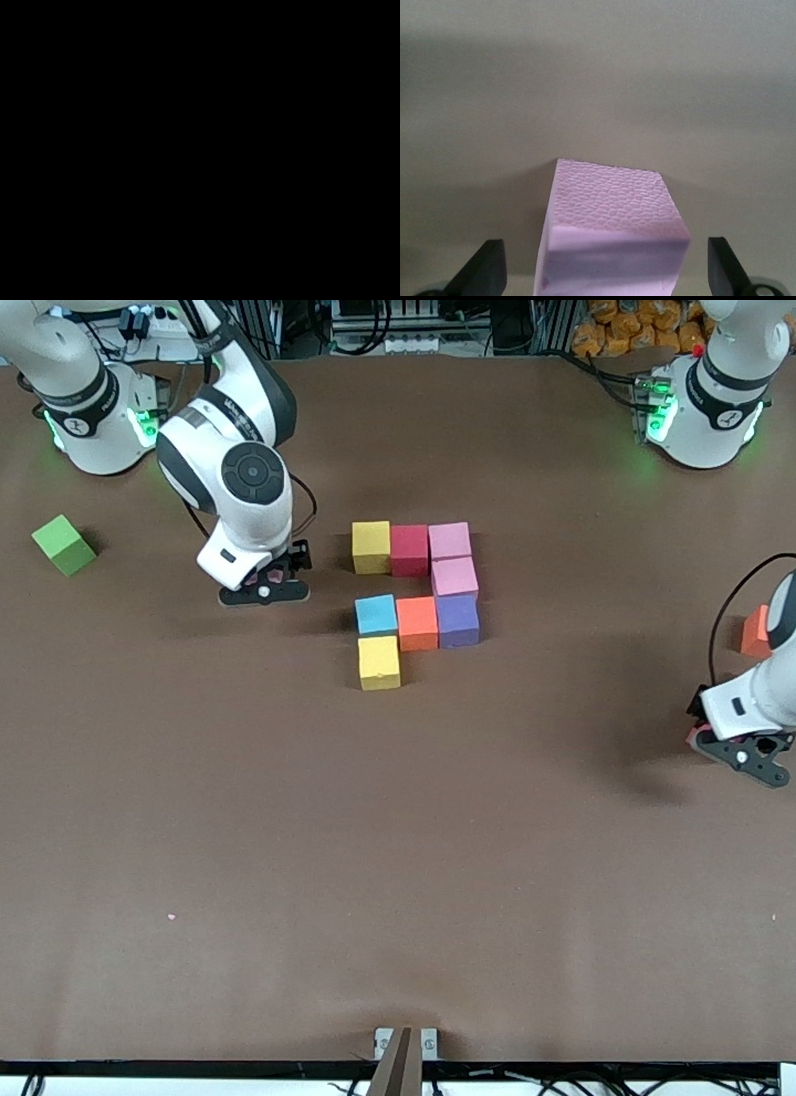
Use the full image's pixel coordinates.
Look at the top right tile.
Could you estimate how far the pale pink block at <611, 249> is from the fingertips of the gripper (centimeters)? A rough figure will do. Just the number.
3

